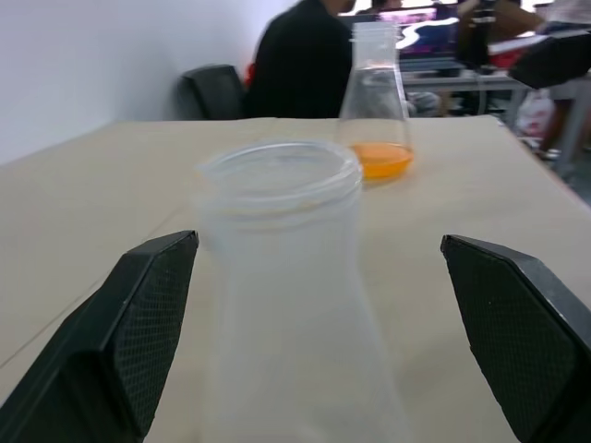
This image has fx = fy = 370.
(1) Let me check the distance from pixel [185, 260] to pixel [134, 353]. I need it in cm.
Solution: 3.0 centimeters
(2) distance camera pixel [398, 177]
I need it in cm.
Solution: 42.8 centimeters
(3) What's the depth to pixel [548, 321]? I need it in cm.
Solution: 6.1 centimeters
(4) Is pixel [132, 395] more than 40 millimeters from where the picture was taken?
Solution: yes
